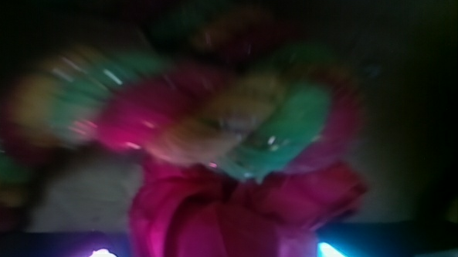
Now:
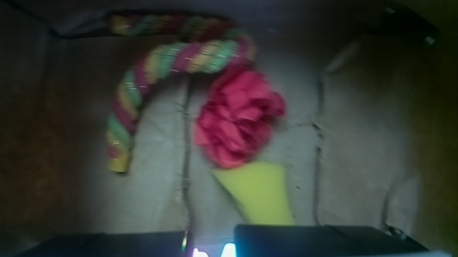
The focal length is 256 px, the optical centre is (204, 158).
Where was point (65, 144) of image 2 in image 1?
out of view
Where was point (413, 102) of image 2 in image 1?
out of view
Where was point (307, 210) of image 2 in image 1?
out of view
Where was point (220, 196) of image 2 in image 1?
out of view
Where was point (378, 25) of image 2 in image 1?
out of view
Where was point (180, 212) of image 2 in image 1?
out of view
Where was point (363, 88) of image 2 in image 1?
out of view
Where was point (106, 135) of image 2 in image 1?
out of view
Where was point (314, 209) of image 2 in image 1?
out of view
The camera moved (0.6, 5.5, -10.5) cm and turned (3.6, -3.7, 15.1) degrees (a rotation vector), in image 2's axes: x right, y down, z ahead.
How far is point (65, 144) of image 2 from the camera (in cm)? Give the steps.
In image 1: out of view, so can't triangulate
Estimated depth ≈ 17.9 cm
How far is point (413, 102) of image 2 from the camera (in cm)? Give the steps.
In image 1: out of view, so can't triangulate
Estimated depth ≈ 18.5 cm
